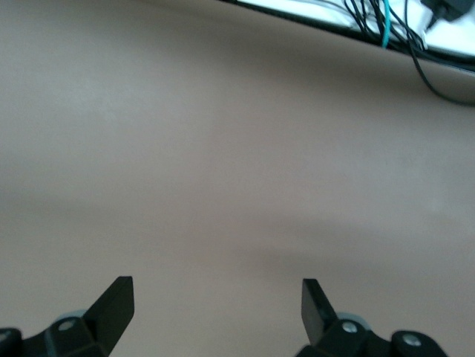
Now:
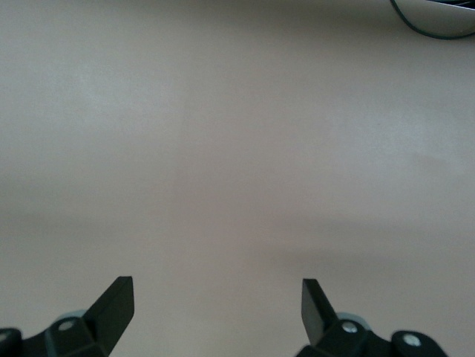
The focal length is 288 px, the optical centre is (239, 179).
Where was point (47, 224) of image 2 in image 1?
[58, 259]
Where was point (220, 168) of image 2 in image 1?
[238, 215]
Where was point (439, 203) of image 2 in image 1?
[449, 263]
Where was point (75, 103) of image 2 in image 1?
[98, 141]
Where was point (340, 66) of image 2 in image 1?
[363, 124]
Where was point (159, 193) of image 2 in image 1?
[176, 236]
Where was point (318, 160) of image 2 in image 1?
[336, 213]
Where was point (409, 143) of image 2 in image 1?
[424, 202]
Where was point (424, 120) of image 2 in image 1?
[441, 181]
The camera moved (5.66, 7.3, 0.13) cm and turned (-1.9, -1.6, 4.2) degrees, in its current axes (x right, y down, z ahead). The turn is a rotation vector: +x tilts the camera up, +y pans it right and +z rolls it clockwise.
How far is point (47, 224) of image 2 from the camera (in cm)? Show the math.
In image 1: (58, 259)
Lens distortion: small
With the camera's turn undone = (58, 259) rotated by (1.9, 1.6, -4.2) degrees = (76, 260)
Disparity in y = 260 - 224 = 36 px
Pixels from centre = 260 - 179 = 81 px
Depth = (focal length · move down - pixels from centre · move ahead) / disparity = (288 · 7.3 - 81 · 0.13) / 36 = (2102.4 - 10.53) / 36 = 2091.87 / 36 = 58.1 cm
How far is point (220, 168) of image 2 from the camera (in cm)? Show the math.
In image 1: (238, 215)
Lens distortion: small
With the camera's turn undone = (238, 215) rotated by (1.9, 1.6, -4.2) degrees = (248, 205)
Disparity in y = 205 - 168 = 37 px
Pixels from centre = 205 - 179 = 26 px
Depth = (focal length · move down - pixels from centre · move ahead) / disparity = (288 · 7.3 - 26 · 0.13) / 37 = (2102.4 - 3.38) / 37 = 2099.02 / 37 = 56.7 cm
